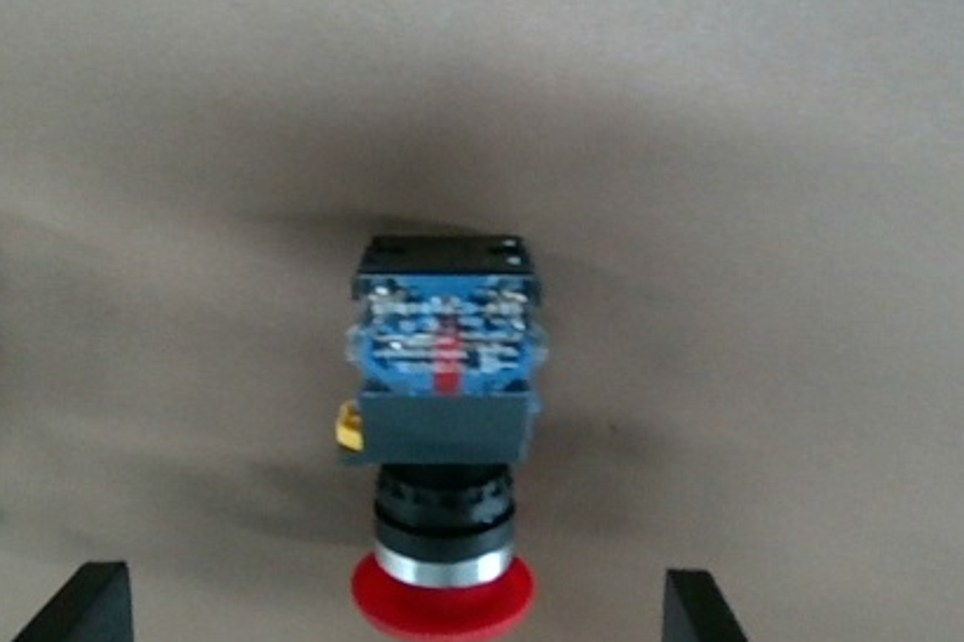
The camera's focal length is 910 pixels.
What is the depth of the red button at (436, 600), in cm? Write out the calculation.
Physical size ≈ 3.6 cm
Opposite edges: (355, 600), (531, 600)
Apparent size = 531 - 355 = 176 px
Distance = focal length * physical size / apparent size = 910 * 3.6 / 176 = 18.6 cm
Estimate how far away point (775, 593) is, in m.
0.213
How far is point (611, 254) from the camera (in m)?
0.192
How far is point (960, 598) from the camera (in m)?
0.212
